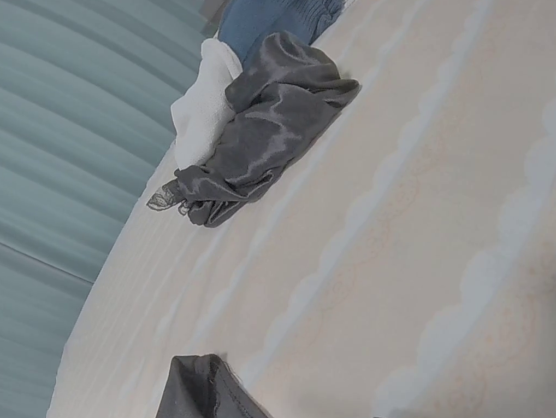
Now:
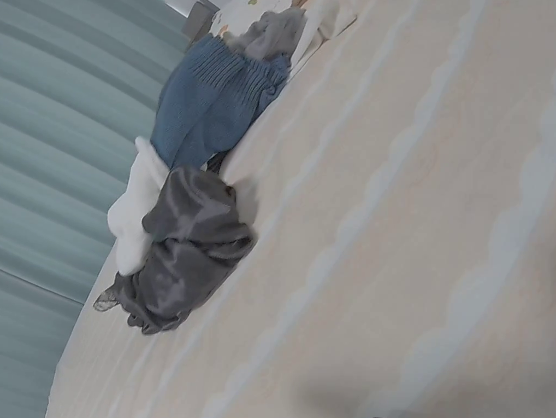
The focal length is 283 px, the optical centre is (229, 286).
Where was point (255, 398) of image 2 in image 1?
[421, 166]
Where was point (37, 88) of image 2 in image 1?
[55, 62]
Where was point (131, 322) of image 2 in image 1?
[193, 218]
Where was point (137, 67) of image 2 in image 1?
[156, 44]
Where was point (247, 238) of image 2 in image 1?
[353, 84]
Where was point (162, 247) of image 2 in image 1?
[256, 102]
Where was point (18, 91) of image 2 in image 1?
[35, 64]
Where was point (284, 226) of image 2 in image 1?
[390, 67]
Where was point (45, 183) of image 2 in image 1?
[59, 157]
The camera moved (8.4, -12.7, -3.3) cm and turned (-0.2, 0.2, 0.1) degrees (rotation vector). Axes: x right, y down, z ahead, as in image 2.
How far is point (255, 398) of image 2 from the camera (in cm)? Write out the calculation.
In image 1: (421, 166)
Lens distortion: too large to triangulate
Depth by eye ≈ 15.6 cm
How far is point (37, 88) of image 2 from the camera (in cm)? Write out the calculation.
In image 1: (55, 62)
Lens distortion: too large to triangulate
Depth by eye ≈ 105.7 cm
